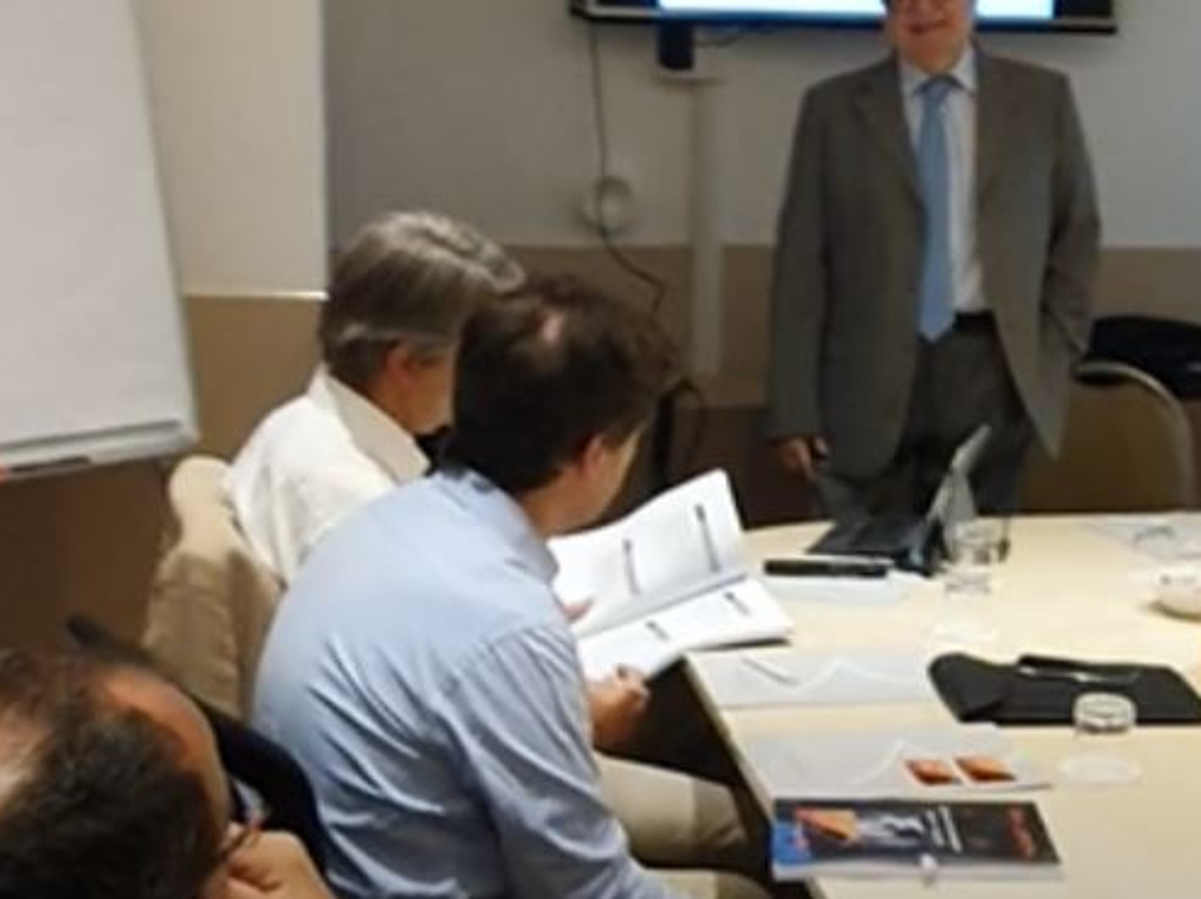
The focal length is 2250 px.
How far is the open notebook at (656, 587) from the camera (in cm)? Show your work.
Endpoints: (570, 630), (748, 553)
Actual size ≈ 25.1 cm
Size in the image = √((748 - 570)² + (630 - 553)²) = 194 px
Distance = focal length × actual size / size in the image = 2250 × 25.1 / 194 = 291.1 cm
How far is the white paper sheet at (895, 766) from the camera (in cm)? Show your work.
Endpoints: (747, 768), (1029, 754)
Actual size ≈ 28.3 cm
Size in the image = √((1029 - 747)² + (768 - 754)²) = 282 px
Distance = focal length × actual size / size in the image = 2250 × 28.3 / 282 = 225.8 cm
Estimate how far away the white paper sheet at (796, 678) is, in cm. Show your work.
Endpoints: (694, 675), (928, 667)
Actual size ≈ 26.9 cm
Size in the image = √((928 - 694)² + (675 - 667)²) = 234 px
Distance = focal length × actual size / size in the image = 2250 × 26.9 / 234 = 258.7 cm
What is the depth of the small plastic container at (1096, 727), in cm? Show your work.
Endpoints: (1097, 692), (1097, 783)
Actual size ≈ 9.6 cm
Size in the image = 783 - 692 = 91 px
Distance = focal length × actual size / size in the image = 2250 × 9.6 / 91 = 237.4 cm
